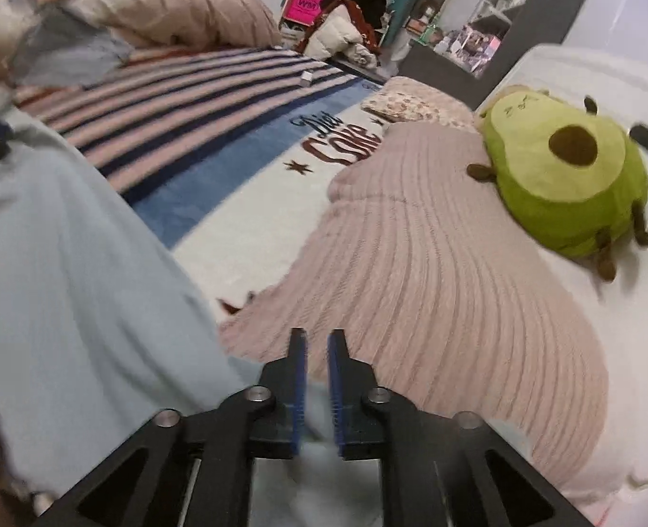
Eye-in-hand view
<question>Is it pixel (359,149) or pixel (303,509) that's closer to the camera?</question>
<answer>pixel (303,509)</answer>
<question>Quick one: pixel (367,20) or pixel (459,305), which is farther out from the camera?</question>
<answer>pixel (367,20)</answer>
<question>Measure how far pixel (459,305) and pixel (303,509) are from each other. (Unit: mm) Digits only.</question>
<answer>152</answer>
